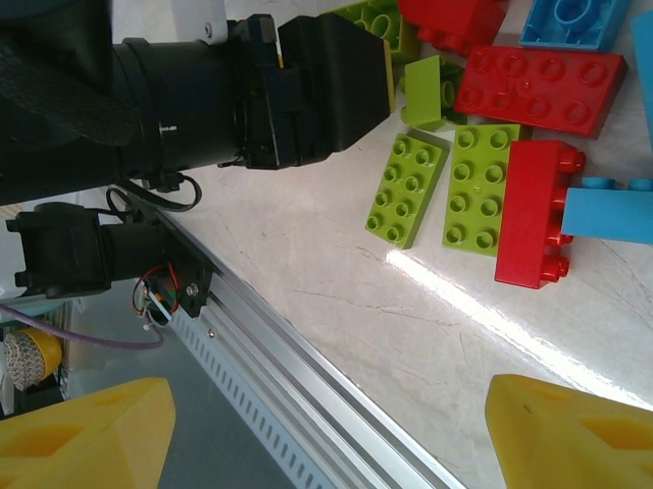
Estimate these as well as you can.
Q: Which way should someone move the red block @ [558, 91] so it appears centred left-to-right in the photo, with the camera unchanged?
A: left
Q: In terms of the image's left and right, which way does the red block @ [558, 91] go to reach the lime green studded brick @ [415, 162]?
A: left
Q: relative to the light blue brick @ [558, 24], is the lime green studded brick @ [415, 162] left or right in the picture?
A: left
Q: Is 0.3 m of forward travel too little to carry the fingertips to the point where they line up with the light blue brick @ [558, 24]? (yes/no)
A: no
Q: Toward the light blue brick @ [558, 24] in the image: is the lime green studded brick @ [415, 162] moved up or down?
A: up
